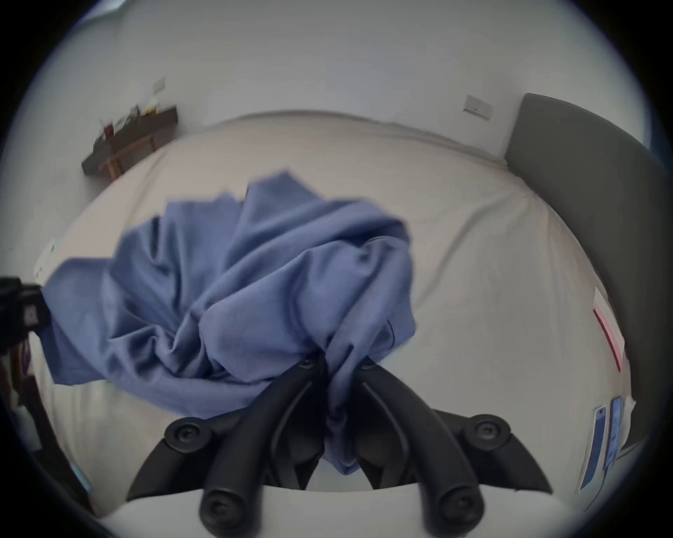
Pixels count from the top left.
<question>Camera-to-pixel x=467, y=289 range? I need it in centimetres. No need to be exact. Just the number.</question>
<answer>20</answer>
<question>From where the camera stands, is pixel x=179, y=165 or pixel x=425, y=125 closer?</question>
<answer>pixel x=179, y=165</answer>
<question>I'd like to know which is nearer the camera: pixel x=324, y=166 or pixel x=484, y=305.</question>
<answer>pixel x=484, y=305</answer>
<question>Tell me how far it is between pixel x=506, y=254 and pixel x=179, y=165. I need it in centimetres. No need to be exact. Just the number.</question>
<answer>86</answer>
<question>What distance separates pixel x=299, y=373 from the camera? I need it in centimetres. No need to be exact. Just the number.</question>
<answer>8</answer>
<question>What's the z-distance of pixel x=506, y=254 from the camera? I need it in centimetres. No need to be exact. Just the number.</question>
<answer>25</answer>
